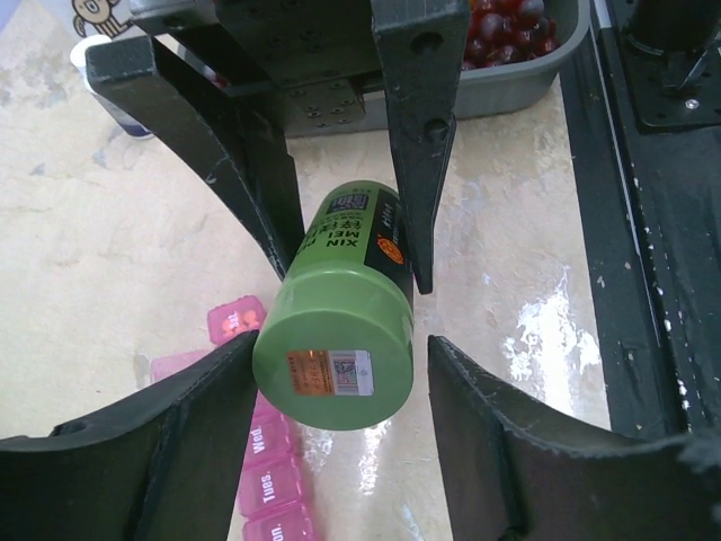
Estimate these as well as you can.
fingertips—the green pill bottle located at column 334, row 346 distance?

roughly 0.9 in

